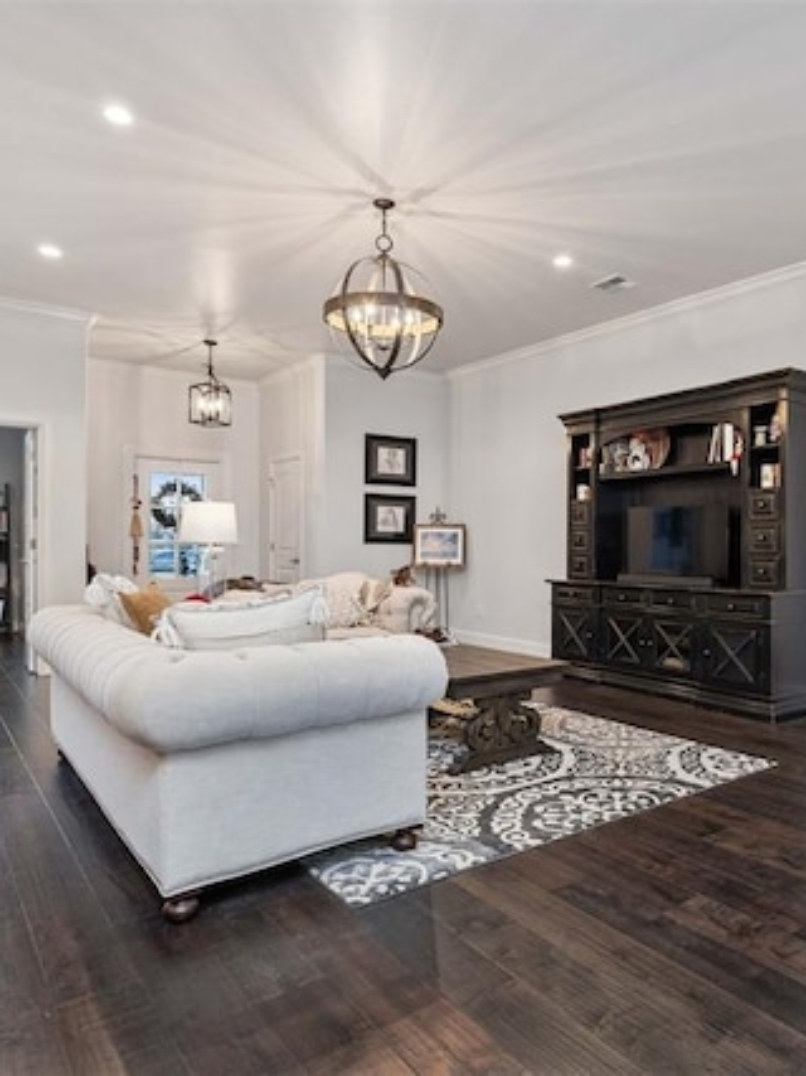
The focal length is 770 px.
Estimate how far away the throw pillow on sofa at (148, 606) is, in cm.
356.1
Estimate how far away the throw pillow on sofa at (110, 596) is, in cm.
372.9
